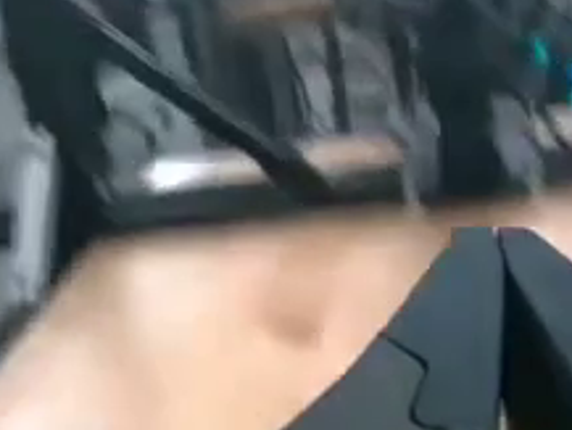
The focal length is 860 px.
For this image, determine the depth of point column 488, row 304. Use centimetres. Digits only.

7.9

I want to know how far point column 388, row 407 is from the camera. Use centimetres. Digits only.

6.2

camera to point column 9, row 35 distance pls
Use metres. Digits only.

0.779

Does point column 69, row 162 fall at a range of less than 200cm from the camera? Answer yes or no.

yes

